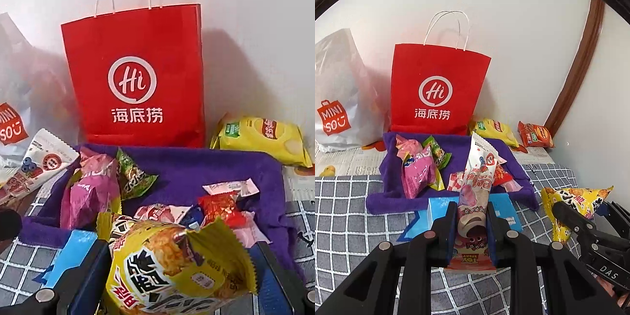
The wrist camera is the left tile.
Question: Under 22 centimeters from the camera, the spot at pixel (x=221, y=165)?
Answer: No.

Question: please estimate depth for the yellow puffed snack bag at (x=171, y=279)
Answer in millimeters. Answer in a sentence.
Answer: The distance between the lens and the yellow puffed snack bag at (x=171, y=279) is 83 millimeters.

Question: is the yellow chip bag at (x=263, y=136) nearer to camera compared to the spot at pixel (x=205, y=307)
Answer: No.

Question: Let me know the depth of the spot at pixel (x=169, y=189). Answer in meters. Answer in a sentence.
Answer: The spot at pixel (x=169, y=189) lies at roughly 0.406 meters from the camera.

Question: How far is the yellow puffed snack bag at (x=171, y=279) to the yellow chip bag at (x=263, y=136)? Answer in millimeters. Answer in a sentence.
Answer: The real-world distance between the yellow puffed snack bag at (x=171, y=279) and the yellow chip bag at (x=263, y=136) is approximately 419 millimeters.

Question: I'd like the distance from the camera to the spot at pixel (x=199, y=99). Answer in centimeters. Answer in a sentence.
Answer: The spot at pixel (x=199, y=99) has a depth from the camera of 40.9 centimeters.

